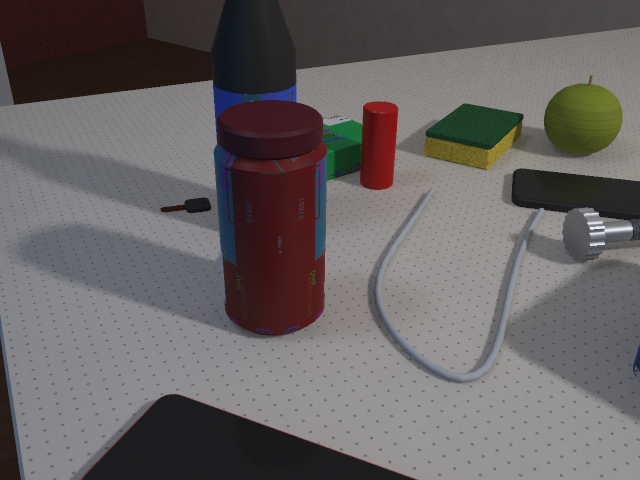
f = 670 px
Depth of the jar seen at x=272, y=214 from the viewer (centimeters)? Use a full sentence. The camera sees the jar seen at x=272, y=214 at a depth of 36.5 centimeters.
Give the depth of the sponge seen at x=473, y=135 relative to the camera. Use centimeters. Use a full sentence. The depth of the sponge seen at x=473, y=135 is 64.3 centimeters.
So which is further, the spot at pixel x=422, y=203 or the spot at pixel x=235, y=454? Use a full sentence. For the spot at pixel x=422, y=203 versus the spot at pixel x=235, y=454, the deeper object is the spot at pixel x=422, y=203.
